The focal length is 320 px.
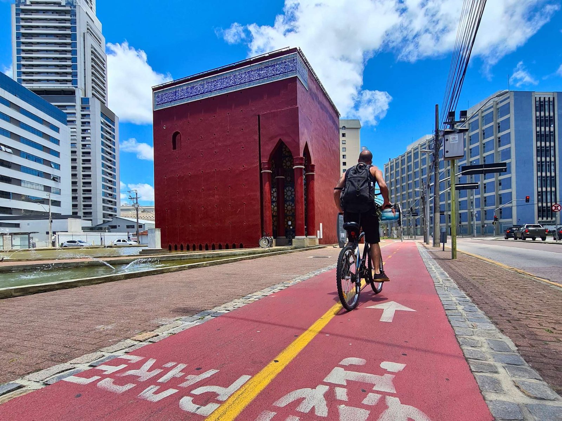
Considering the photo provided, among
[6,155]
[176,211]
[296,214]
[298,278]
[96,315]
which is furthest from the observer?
[6,155]

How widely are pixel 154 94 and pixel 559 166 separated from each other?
72883 millimetres

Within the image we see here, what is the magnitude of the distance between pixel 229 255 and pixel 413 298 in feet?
33.1

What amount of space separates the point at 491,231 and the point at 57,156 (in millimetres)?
96787

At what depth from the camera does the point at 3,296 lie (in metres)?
5.25

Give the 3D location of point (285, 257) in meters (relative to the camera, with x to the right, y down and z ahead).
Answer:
(0.20, 2.10, 14.19)

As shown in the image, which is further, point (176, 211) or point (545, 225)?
point (545, 225)

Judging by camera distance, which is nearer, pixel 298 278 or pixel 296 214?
pixel 298 278

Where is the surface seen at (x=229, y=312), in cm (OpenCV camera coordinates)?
(-70, 139, 429)

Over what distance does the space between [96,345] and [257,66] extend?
83.2 ft

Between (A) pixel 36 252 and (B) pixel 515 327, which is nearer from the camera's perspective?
(B) pixel 515 327

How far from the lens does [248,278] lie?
7.50m

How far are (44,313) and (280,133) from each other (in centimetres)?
2064

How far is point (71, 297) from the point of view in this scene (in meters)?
5.36

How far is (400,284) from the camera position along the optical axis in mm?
6227

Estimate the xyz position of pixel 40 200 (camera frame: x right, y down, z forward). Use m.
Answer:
(-50.00, -2.08, 66.00)

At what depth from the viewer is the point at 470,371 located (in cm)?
243

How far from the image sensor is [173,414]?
6.28ft

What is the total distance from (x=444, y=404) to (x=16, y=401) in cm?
277

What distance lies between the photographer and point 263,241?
22328 mm

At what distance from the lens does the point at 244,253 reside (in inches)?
622

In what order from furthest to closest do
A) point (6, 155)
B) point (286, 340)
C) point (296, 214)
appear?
point (6, 155) > point (296, 214) > point (286, 340)

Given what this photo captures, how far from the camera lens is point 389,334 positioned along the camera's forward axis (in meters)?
3.26
